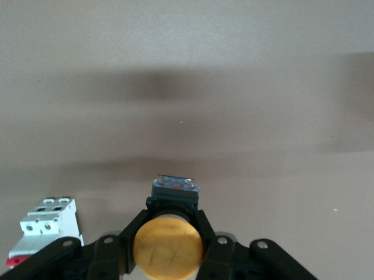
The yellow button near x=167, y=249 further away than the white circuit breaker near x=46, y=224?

nope

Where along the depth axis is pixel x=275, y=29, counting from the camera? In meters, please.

0.219 meters

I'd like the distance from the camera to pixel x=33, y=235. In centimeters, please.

21.9 centimeters

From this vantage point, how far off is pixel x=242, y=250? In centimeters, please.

11.4 centimeters

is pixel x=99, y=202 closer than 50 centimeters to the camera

yep

